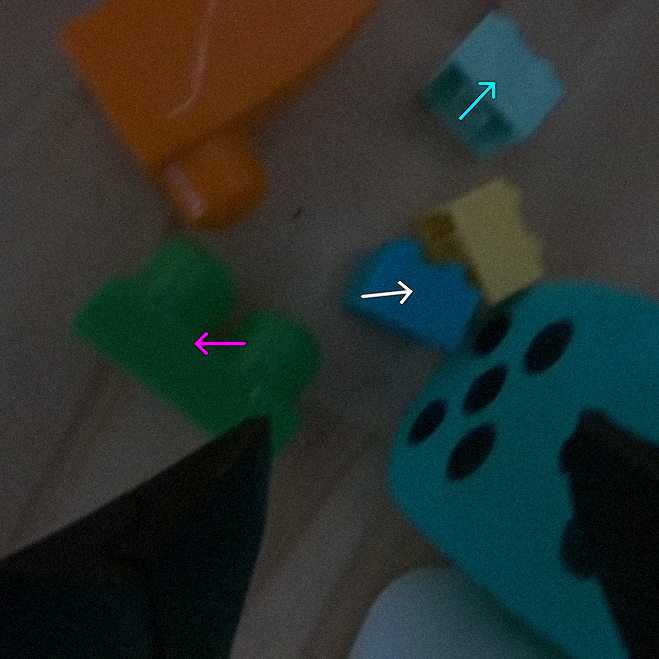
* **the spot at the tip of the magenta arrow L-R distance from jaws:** Left by 5.3 cm
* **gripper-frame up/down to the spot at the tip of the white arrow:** Up by 1.0 cm
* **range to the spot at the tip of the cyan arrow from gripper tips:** 11.1 cm
